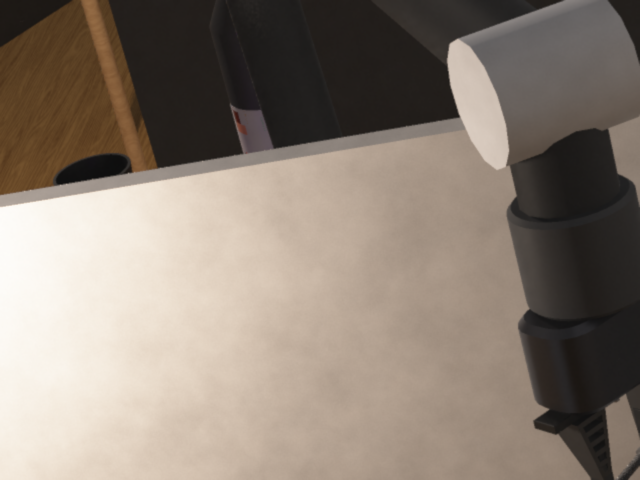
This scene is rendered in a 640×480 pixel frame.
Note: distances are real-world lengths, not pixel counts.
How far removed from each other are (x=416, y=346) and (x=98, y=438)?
0.776 feet

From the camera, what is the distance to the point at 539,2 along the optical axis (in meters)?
2.371

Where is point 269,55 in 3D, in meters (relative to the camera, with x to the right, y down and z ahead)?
(-0.041, -0.148, 1.676)

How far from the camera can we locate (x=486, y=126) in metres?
1.131

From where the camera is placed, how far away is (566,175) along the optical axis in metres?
1.131

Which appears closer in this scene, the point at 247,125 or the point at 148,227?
the point at 148,227

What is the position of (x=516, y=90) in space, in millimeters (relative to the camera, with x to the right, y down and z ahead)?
(103, -79, 1098)

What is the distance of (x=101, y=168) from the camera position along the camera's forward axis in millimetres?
2103

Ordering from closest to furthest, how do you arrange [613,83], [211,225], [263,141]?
[613,83], [211,225], [263,141]

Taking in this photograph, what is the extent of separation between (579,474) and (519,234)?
32.1cm

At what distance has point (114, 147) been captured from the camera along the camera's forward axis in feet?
13.368

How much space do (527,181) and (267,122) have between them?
586mm

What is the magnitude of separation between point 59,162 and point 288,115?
2.433 m

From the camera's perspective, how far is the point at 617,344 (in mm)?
1171

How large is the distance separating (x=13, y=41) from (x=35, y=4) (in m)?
0.121

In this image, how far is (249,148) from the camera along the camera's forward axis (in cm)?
199.5

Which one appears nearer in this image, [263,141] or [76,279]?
[76,279]

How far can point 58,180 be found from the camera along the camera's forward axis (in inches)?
81.73

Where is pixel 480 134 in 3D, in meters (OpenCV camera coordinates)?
(0.088, -0.058, 1.146)

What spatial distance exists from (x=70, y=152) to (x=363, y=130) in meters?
1.724

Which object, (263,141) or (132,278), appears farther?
(263,141)

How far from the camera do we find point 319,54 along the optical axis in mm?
2429

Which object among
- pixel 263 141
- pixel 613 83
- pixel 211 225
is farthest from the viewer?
pixel 263 141
